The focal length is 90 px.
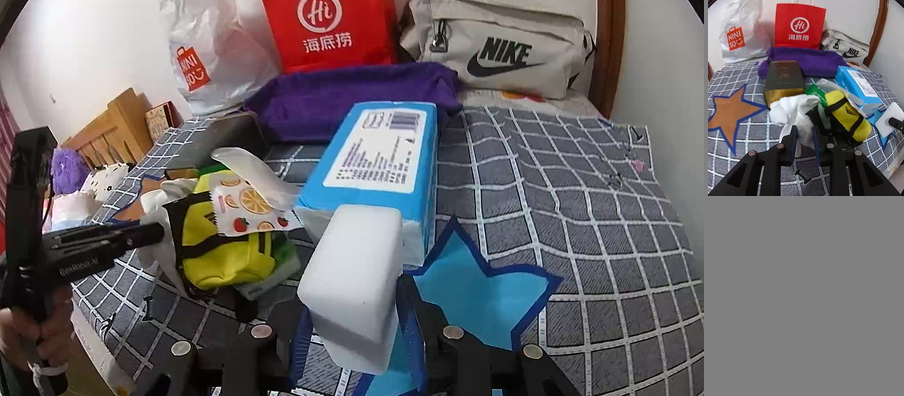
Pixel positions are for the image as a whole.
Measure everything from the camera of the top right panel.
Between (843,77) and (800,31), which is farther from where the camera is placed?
(800,31)

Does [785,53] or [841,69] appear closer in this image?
[841,69]

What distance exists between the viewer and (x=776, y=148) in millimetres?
69

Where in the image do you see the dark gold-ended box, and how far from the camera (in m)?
[784,80], 0.172 m

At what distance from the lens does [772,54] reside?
13.36 inches

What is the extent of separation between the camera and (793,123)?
0.404 ft

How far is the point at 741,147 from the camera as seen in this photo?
12.2 cm

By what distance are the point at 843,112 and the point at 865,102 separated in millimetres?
88

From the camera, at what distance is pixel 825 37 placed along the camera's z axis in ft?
1.441

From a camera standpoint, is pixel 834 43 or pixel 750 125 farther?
pixel 834 43

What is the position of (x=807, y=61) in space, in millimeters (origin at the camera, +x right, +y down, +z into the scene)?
(7, -158, 379)

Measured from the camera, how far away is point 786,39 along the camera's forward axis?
1.223 ft

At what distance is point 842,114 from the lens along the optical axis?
139mm

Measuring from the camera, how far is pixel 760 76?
253 millimetres

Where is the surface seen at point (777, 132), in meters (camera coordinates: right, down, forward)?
(-0.054, 0.064, 0.160)

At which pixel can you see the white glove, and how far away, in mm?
[795,108], 133 mm

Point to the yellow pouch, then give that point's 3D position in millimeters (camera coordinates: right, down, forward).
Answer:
(845, 116), at (64, 29, 138)

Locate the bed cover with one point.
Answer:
[731,144]

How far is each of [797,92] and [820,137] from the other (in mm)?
97

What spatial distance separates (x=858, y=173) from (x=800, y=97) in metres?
0.123

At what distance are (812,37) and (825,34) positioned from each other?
10.8 cm

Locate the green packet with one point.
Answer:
(816, 94)
